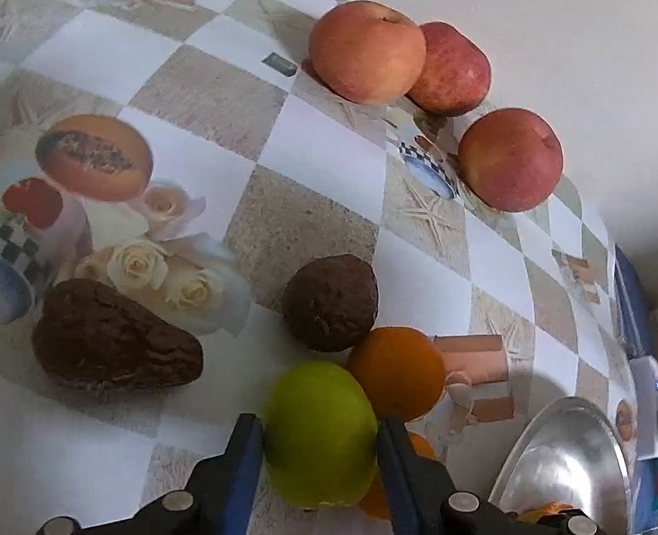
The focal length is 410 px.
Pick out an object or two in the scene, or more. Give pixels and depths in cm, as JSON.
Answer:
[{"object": "orange", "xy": [397, 372], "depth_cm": 14.0}]

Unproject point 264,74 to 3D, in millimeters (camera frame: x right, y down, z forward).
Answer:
(-35, -112, 212)

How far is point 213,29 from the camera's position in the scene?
212 mm

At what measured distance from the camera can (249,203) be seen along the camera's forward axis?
0.562ft

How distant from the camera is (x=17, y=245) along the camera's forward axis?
4.52 inches

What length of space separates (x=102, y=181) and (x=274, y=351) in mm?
98

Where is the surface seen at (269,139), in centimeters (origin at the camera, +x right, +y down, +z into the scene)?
(-2.8, -6.3, 19.0)

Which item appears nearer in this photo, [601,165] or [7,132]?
[7,132]

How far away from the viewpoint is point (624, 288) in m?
0.419

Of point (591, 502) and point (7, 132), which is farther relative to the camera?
point (591, 502)

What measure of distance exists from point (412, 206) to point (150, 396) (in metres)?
0.168

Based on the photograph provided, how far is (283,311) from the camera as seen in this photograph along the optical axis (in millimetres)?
162

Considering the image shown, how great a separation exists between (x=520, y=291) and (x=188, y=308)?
214 millimetres

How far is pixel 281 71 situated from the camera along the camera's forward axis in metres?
0.222

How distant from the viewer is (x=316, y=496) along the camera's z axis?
11.0 cm

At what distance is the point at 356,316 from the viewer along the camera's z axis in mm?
147

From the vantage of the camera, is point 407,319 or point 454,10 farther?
point 454,10

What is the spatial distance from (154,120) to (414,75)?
15.5 cm
